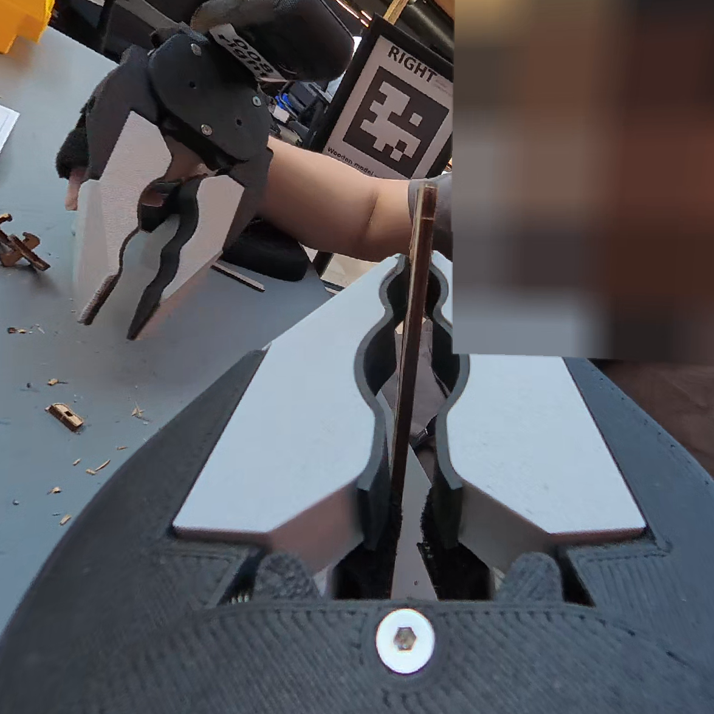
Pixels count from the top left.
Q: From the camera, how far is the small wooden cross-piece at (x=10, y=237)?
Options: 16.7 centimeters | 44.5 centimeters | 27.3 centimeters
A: 27.3 centimeters
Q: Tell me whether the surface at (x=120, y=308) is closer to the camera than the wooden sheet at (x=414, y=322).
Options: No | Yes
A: No
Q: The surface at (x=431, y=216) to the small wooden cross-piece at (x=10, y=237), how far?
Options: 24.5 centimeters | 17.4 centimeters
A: 24.5 centimeters
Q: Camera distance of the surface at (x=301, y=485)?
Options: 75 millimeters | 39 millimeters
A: 75 millimeters
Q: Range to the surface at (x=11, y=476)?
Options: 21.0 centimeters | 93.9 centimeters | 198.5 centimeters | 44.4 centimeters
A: 21.0 centimeters
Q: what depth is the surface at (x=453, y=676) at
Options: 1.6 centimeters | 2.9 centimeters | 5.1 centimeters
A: 5.1 centimeters
